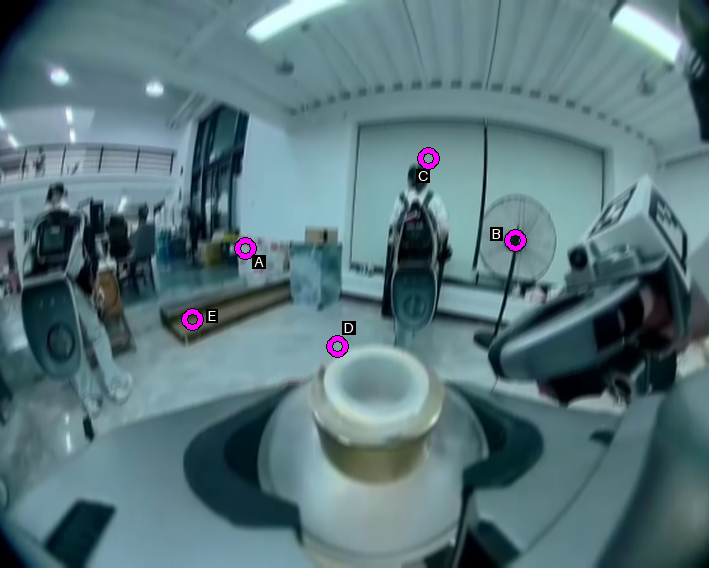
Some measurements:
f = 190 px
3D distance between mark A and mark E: 1.28 meters
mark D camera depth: 1.65 meters
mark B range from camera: 1.38 meters
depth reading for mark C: 2.16 meters
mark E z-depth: 1.66 meters
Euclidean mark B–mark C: 1.56 meters
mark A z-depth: 2.59 meters
